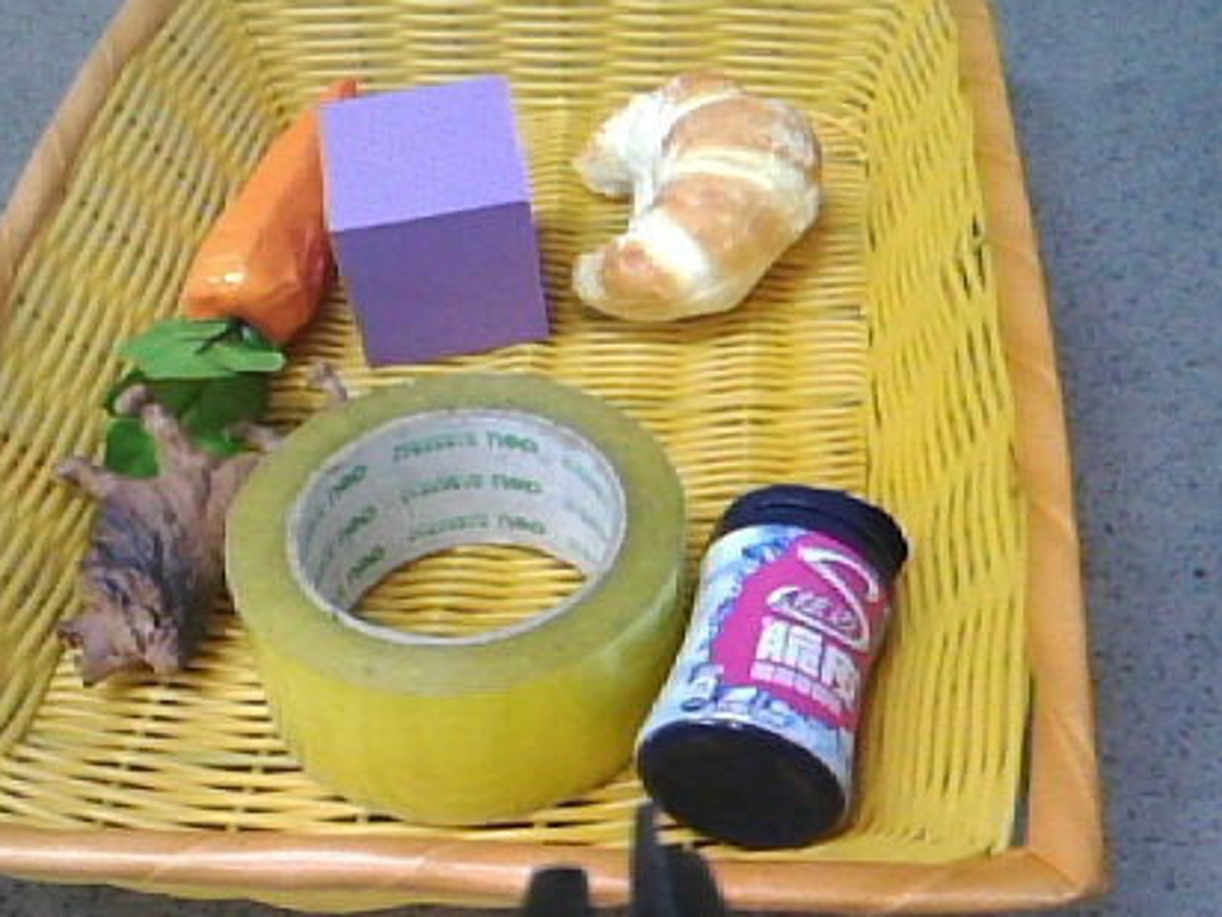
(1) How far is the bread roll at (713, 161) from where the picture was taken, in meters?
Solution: 0.455 meters
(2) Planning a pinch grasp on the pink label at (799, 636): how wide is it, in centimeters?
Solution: 3.5 centimeters
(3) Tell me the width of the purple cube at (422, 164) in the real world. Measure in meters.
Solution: 0.058 meters
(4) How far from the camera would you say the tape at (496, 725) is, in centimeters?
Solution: 32.2 centimeters
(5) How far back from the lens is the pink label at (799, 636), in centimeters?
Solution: 32.6 centimeters
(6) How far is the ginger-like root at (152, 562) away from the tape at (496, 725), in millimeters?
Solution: 108 millimeters
